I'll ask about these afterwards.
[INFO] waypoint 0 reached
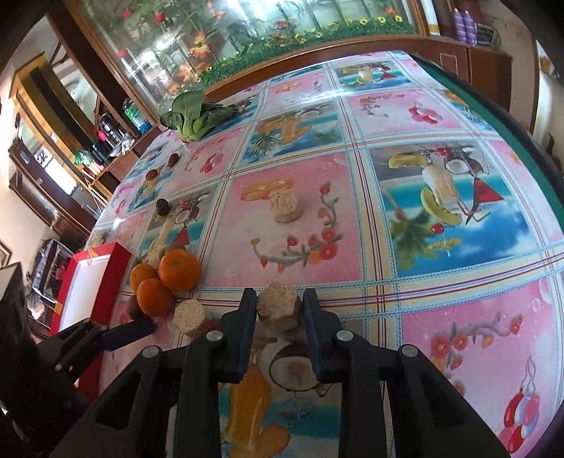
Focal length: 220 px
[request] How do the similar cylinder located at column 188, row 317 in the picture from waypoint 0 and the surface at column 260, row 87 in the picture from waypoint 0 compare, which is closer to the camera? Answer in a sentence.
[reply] That would be the similar cylinder located at column 188, row 317 in the picture from waypoint 0.
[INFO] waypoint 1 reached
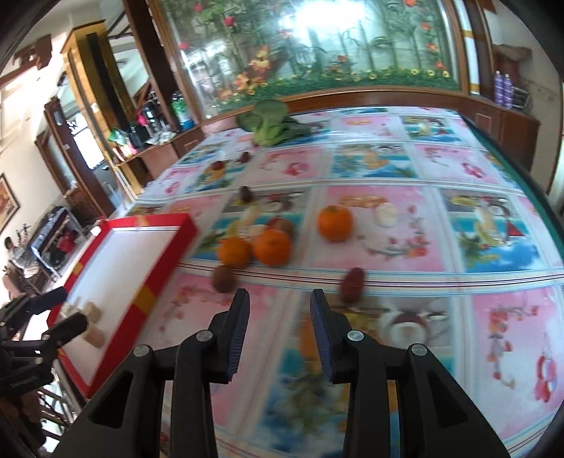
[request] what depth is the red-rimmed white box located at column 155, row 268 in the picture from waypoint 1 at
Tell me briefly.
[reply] Estimated at 0.207 meters.
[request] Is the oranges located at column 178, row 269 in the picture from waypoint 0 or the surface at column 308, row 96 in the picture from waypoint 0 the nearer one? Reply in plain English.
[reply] The oranges located at column 178, row 269 in the picture from waypoint 0, by the look of it.
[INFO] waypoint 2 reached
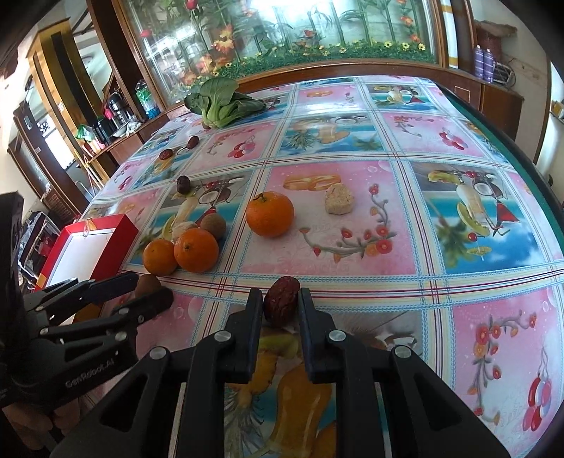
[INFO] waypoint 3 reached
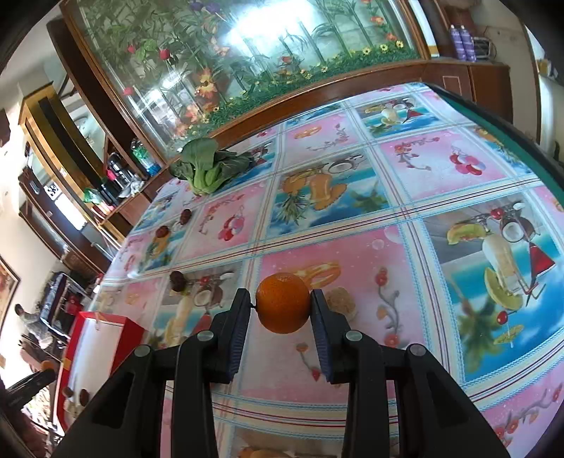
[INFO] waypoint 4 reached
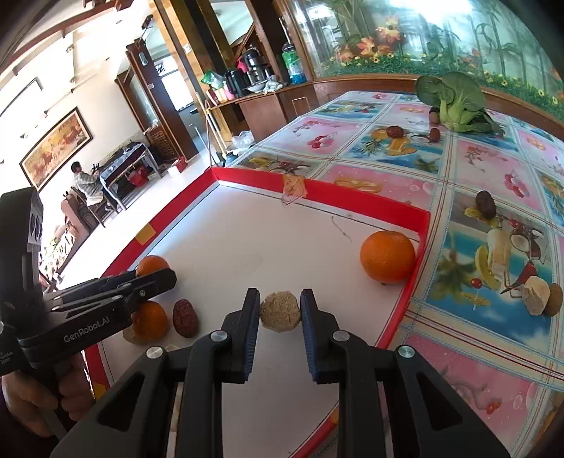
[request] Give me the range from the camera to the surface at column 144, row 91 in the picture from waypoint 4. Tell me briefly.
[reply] Maybe 2.401 meters.
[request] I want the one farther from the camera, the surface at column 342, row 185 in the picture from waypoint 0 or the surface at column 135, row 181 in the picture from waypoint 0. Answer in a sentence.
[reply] It's the surface at column 135, row 181 in the picture from waypoint 0.
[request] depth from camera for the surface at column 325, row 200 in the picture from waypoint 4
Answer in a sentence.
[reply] The camera is 0.182 meters from the surface at column 325, row 200 in the picture from waypoint 4.
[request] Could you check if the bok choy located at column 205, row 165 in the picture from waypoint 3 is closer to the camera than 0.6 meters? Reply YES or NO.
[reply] YES
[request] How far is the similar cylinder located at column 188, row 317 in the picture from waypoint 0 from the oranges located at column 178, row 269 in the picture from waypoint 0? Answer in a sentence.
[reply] That's roughly 0.038 meters.
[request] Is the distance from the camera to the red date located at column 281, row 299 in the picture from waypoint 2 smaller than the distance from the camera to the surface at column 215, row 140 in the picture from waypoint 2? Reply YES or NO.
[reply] YES
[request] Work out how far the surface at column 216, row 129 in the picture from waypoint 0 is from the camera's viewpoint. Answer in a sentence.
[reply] The depth is 0.376 meters.
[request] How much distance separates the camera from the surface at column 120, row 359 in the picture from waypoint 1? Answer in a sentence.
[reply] That's 0.148 meters.
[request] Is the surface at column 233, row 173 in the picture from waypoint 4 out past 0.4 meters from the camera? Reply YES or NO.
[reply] NO
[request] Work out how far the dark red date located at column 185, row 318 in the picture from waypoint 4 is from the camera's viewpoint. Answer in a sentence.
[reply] It's roughly 0.134 meters from the lens.
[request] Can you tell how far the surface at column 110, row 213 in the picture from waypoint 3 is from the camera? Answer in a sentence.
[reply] That's 1.470 meters.
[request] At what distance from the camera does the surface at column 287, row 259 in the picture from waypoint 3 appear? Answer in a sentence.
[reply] I'd estimate 0.189 meters.
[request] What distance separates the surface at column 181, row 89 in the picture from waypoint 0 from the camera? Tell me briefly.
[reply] Maybe 1.026 meters.
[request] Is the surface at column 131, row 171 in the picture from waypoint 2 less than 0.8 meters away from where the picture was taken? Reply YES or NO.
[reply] YES
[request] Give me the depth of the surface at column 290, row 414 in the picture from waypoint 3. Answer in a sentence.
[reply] I'd estimate 0.101 meters.
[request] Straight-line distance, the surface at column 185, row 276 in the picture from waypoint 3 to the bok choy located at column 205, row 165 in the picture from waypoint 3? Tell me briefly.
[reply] About 0.200 meters.
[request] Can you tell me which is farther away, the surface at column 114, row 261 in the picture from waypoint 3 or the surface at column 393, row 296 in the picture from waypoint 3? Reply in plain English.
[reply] The surface at column 114, row 261 in the picture from waypoint 3.
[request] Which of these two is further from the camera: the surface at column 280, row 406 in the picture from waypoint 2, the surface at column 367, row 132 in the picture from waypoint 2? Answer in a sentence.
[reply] It's the surface at column 367, row 132 in the picture from waypoint 2.
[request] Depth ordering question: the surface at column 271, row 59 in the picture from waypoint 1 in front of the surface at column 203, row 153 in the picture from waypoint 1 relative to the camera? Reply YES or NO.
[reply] NO
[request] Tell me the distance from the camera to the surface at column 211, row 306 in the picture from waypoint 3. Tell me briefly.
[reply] 0.192 meters.
